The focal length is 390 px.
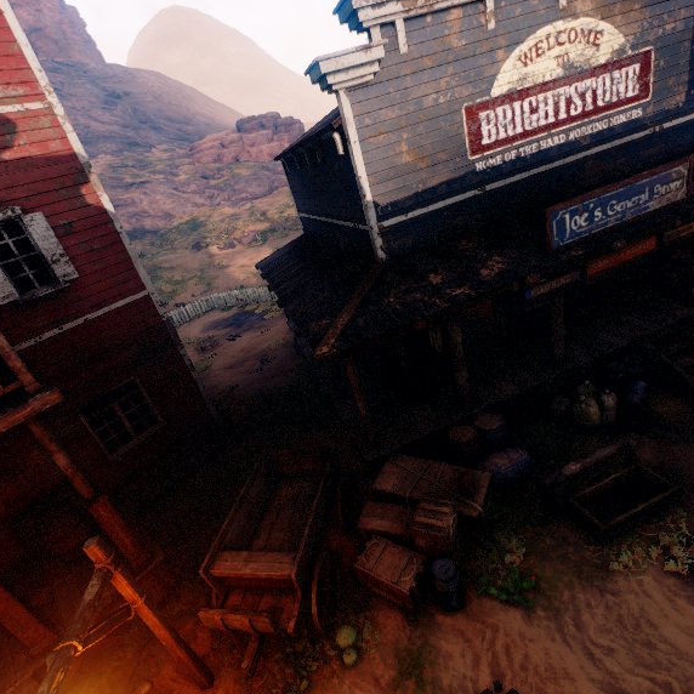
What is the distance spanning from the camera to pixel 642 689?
4770mm

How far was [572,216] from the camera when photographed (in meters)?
7.44

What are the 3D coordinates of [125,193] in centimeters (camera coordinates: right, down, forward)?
(-2465, -1706, 4271)

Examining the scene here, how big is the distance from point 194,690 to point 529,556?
5.74m

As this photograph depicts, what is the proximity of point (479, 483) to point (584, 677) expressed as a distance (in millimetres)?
2745

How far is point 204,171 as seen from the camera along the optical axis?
47.0 meters

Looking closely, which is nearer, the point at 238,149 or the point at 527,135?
the point at 527,135

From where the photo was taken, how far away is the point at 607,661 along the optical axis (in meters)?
5.07

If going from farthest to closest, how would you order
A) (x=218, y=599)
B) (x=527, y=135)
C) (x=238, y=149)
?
(x=238, y=149) → (x=527, y=135) → (x=218, y=599)

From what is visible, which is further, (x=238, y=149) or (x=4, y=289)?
(x=238, y=149)

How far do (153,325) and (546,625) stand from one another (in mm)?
9646

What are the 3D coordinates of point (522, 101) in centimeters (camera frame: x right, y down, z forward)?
(376, -529, 842)

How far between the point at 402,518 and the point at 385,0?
9.08 metres

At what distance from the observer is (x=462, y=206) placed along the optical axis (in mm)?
8850

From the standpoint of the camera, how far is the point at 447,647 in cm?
567

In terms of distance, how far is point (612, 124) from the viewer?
30.5 ft

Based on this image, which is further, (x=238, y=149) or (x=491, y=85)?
(x=238, y=149)

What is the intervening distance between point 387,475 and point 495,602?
2664mm

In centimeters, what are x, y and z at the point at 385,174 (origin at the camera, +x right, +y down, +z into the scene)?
(78, -359, 806)

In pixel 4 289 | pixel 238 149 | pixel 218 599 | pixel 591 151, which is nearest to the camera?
pixel 218 599

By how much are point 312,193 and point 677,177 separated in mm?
8910

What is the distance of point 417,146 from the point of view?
26.4 feet

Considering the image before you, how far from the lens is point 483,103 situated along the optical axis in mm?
8197
